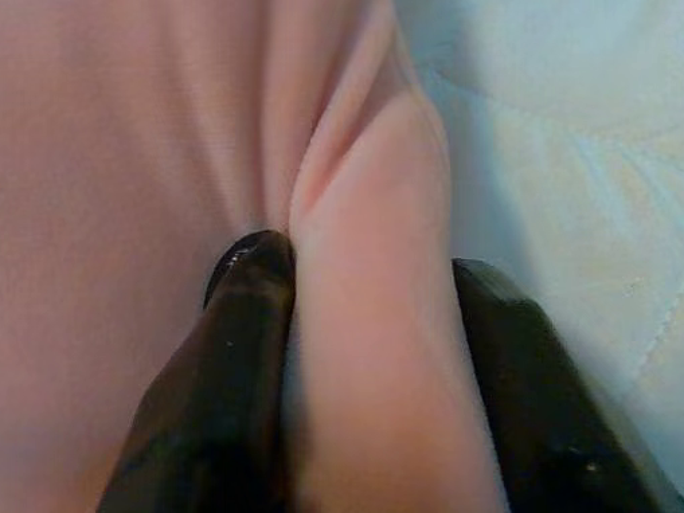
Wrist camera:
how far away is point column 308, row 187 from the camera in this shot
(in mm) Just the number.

93

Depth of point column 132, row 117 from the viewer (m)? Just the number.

0.088

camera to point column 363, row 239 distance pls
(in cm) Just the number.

8.2

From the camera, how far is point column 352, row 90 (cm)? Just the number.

9.9

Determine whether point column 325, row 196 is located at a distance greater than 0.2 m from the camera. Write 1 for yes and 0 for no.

0

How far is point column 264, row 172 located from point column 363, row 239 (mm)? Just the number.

25

